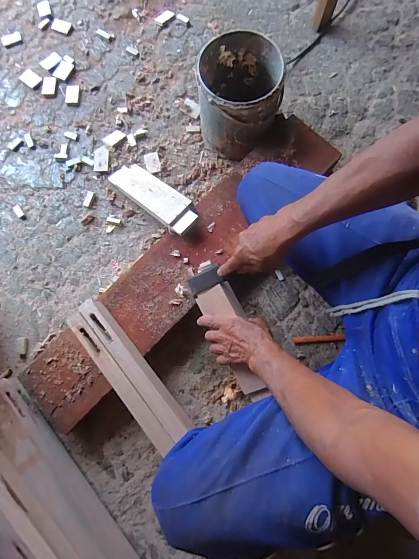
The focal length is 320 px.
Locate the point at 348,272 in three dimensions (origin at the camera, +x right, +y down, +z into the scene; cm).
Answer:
(21.7, -1.1, 49.5)

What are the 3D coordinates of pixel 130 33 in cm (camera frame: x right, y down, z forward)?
(-22.1, -68.7, 87.7)

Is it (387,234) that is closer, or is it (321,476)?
(321,476)

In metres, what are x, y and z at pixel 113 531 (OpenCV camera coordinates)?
(-0.183, 0.481, 0.602)

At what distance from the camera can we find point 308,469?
14.86 inches

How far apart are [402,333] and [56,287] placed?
68.7cm

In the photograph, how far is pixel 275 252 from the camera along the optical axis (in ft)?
1.518

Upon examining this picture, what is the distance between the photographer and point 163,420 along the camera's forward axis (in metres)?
0.534

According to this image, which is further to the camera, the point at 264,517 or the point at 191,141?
the point at 191,141

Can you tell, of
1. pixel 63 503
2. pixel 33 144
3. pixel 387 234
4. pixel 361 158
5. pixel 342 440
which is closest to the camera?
pixel 342 440

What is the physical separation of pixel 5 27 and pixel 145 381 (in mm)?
1058

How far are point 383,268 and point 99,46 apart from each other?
0.935m

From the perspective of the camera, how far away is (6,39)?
0.866m

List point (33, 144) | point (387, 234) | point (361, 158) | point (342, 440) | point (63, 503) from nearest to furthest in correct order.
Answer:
1. point (342, 440)
2. point (361, 158)
3. point (387, 234)
4. point (63, 503)
5. point (33, 144)

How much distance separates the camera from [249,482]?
0.384 m

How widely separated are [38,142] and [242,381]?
76.8 cm

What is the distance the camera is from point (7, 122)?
81.8 centimetres

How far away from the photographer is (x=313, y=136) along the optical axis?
72.0 centimetres

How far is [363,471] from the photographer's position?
0.275 m

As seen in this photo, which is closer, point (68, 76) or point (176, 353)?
point (176, 353)

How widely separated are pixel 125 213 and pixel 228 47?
0.426 meters

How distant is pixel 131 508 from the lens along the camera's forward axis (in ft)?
2.077

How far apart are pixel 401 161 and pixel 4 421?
2.467 ft
